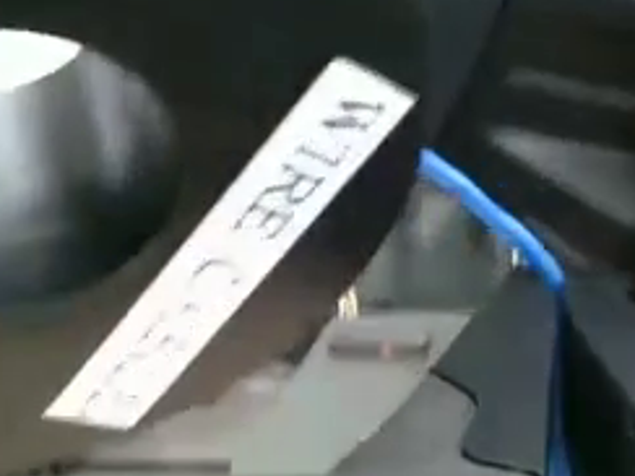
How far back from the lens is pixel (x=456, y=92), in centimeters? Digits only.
10.3
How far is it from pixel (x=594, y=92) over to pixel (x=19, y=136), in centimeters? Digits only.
6.8
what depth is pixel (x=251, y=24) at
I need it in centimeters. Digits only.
6.8
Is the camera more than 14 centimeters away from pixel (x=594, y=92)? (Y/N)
N
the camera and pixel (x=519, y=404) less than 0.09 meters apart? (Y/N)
Y
